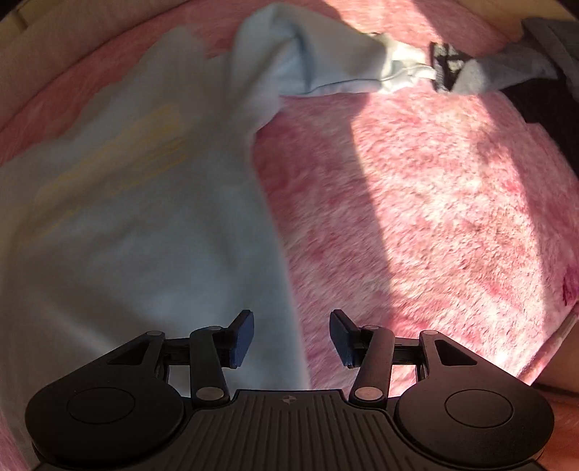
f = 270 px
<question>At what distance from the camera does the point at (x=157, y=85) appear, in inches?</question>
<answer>About 8.9 in</answer>
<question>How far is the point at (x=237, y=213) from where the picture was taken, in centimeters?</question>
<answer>About 19.3 cm</answer>
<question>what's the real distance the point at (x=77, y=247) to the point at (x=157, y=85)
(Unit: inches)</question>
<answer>About 7.2 in</answer>
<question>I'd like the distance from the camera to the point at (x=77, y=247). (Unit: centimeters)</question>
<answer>About 18.3 cm</answer>
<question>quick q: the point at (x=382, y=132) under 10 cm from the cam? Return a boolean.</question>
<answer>False</answer>
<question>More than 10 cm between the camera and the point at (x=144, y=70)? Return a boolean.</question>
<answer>True</answer>
